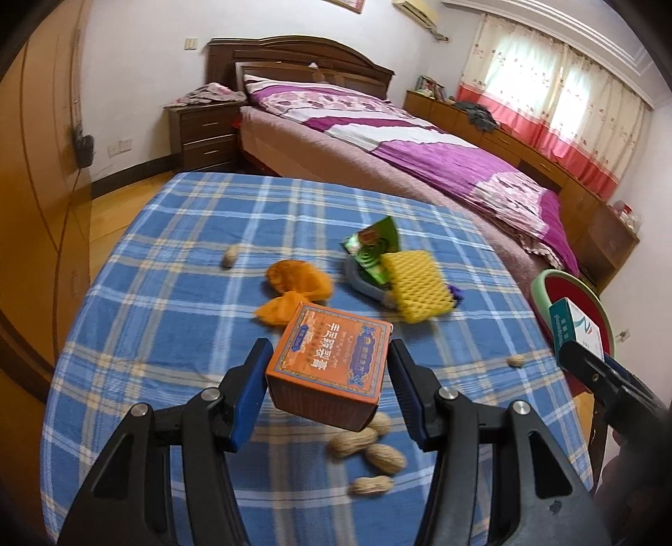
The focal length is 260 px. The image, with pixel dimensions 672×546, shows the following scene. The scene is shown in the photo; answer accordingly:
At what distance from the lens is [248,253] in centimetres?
26.6

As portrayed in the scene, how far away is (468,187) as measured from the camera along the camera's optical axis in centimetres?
76.8

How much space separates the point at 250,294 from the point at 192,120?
1516 mm

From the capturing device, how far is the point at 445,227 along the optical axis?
0.414 meters

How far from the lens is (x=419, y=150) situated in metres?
0.935

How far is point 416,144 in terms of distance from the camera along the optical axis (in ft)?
3.558

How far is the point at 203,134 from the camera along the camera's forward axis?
1255 millimetres

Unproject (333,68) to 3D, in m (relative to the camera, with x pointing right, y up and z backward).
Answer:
(0.005, 1.927, -1.798)

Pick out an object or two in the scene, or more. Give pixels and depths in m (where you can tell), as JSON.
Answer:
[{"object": "orange carton", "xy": [329, 363], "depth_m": 0.103}, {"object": "counter", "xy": [176, 268], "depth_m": 0.229}, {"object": "yellow foam net", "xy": [416, 286]}, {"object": "green wrapper", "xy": [372, 248], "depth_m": 0.280}]

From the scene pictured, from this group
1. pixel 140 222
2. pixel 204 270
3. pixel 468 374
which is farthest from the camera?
pixel 140 222

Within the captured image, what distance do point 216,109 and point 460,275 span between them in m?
1.610

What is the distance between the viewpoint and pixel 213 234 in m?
0.276

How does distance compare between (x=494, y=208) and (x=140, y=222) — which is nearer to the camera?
(x=140, y=222)

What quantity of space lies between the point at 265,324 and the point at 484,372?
21.7 centimetres

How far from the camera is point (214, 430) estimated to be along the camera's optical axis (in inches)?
2.45

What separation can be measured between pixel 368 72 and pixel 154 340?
294.5 cm

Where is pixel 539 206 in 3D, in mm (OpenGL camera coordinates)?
(996, 345, -919)

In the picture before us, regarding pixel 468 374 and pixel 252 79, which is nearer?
pixel 468 374
